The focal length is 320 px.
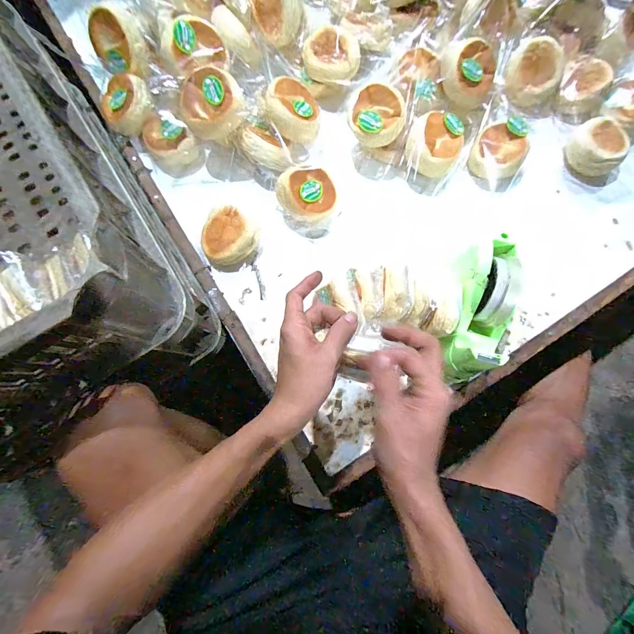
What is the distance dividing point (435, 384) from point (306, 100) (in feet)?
1.592

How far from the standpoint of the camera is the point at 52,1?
0.644 meters

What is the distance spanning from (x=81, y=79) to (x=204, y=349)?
0.528 m

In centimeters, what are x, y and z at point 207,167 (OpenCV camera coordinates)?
(-18.8, -25.8, 54.5)

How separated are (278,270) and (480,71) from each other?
43.4 centimetres

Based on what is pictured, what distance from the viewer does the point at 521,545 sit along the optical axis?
0.426 meters

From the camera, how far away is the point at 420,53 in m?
0.503

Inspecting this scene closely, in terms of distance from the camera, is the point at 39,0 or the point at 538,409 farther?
the point at 39,0

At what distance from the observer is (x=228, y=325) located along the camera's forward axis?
480mm

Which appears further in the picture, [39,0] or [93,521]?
[39,0]

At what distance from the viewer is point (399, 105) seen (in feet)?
1.578

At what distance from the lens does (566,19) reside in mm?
542

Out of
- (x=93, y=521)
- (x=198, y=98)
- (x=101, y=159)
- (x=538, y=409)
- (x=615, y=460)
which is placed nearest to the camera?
(x=93, y=521)

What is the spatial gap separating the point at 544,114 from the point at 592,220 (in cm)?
20.7

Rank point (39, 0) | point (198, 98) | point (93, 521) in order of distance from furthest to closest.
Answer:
point (39, 0)
point (198, 98)
point (93, 521)

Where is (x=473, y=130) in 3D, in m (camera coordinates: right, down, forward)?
(0.252, -0.300, 0.508)

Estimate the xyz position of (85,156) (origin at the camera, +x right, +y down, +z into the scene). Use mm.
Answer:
(-270, -187, 369)

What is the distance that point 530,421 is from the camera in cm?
51.2

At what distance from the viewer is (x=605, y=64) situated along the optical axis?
536mm

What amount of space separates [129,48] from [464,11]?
55.0 cm

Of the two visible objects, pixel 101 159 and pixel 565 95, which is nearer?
pixel 101 159

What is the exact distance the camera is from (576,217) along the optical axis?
1.763 ft

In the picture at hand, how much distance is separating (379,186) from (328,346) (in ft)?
1.239
